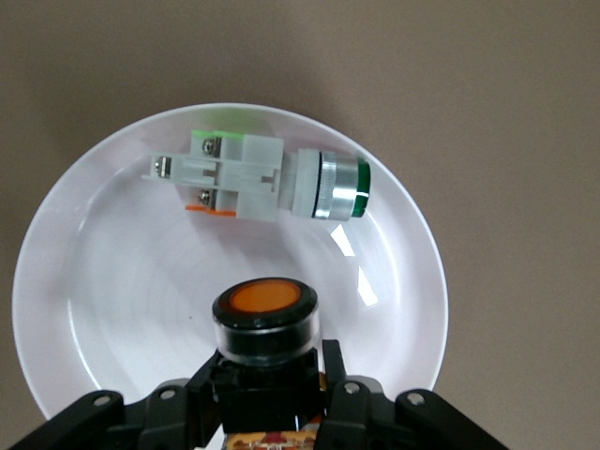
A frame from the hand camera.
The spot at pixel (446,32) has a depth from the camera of 6.1 inches.
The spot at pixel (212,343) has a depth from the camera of 6.8 inches.
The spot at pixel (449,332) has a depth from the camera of 6.9 inches.
